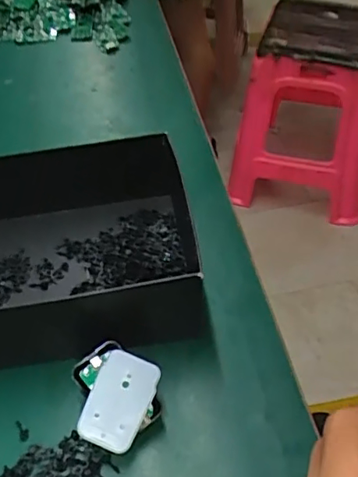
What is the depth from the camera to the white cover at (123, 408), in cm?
40.7
